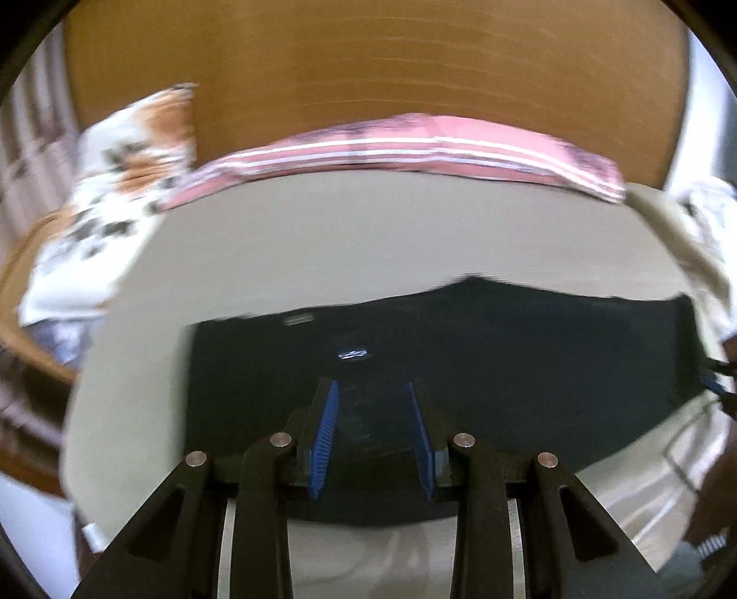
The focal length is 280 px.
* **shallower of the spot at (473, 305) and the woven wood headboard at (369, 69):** spot at (473, 305)
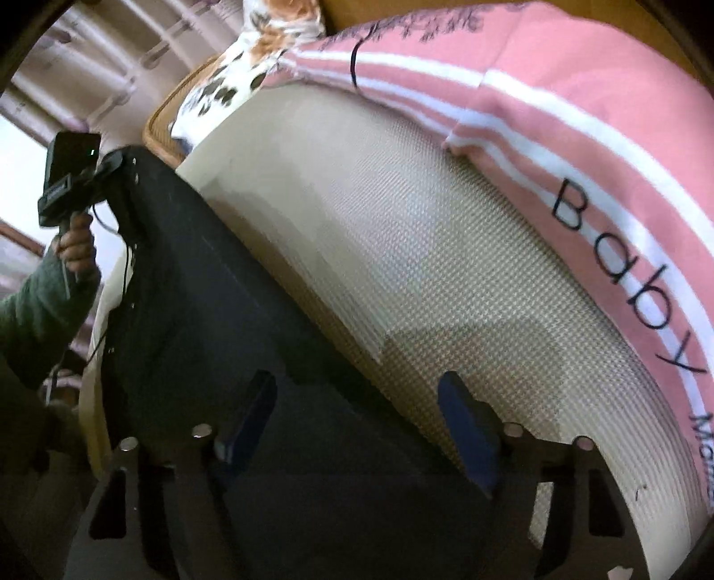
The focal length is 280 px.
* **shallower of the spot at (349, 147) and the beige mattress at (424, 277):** beige mattress at (424, 277)
